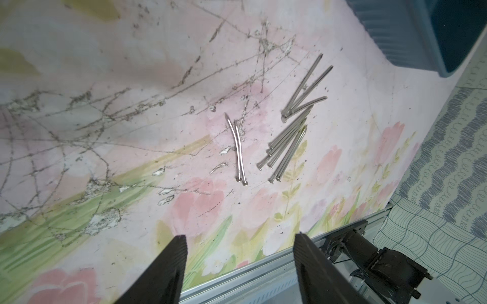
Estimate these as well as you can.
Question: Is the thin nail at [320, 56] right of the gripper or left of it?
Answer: The answer is right.

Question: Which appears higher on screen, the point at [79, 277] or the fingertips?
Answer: In the photo, the fingertips appear higher than the point at [79, 277].

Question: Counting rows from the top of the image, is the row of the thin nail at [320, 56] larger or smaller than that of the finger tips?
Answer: The row number is smaller for the thin nail at [320, 56].

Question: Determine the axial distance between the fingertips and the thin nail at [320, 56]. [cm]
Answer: Approx. 14.7cm.

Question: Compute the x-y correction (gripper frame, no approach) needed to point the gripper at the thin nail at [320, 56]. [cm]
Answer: Go 8.8cm to the right and 8.8cm up.

